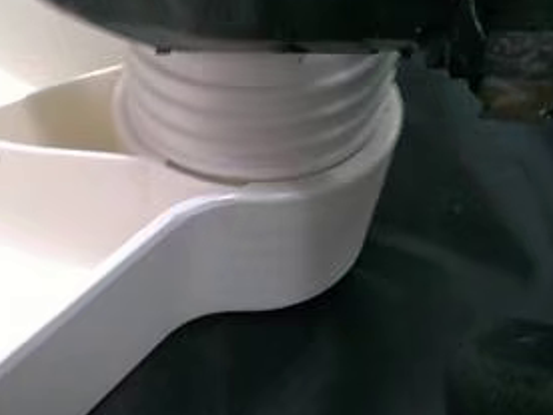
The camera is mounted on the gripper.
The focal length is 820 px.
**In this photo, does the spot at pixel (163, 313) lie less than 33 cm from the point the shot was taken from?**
yes

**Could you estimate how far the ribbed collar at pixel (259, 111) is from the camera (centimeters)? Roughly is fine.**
approx. 14 cm

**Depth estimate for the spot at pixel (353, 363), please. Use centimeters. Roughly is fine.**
approx. 17 cm

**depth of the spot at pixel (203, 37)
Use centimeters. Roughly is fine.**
approx. 11 cm

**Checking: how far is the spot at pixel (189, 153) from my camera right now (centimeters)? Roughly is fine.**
approx. 15 cm

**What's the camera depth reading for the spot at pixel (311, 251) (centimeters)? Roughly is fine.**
approx. 16 cm

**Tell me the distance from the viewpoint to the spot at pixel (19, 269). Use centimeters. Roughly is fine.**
approx. 16 cm

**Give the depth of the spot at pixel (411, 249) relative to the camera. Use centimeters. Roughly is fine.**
approx. 20 cm

